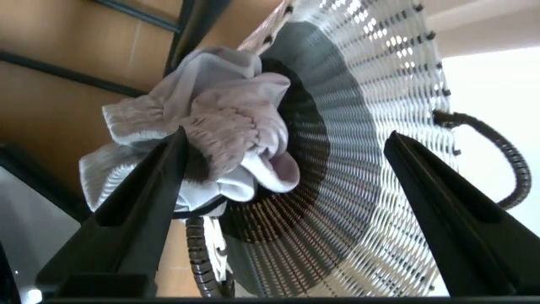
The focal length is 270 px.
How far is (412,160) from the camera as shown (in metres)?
0.139

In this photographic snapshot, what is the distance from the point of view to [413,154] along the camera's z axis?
0.140 metres

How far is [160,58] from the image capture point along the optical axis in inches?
20.11

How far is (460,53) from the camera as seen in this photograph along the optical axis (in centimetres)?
62.2

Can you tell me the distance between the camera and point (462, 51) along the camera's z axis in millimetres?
620
